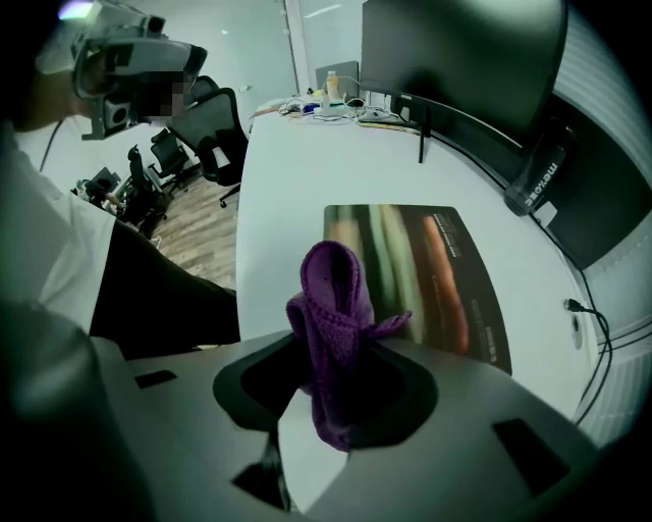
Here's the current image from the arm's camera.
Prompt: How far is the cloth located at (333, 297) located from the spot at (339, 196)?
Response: Best guess: 17.9 centimetres.

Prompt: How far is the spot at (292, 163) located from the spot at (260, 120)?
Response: Best guess: 68.8 centimetres.

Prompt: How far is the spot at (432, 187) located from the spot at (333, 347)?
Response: Best guess: 29.3 centimetres.

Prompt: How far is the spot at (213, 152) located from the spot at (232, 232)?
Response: Best guess: 68.6 centimetres.

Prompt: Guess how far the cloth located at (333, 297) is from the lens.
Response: 8.5 centimetres.

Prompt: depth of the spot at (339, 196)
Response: Approximately 22.1 centimetres.

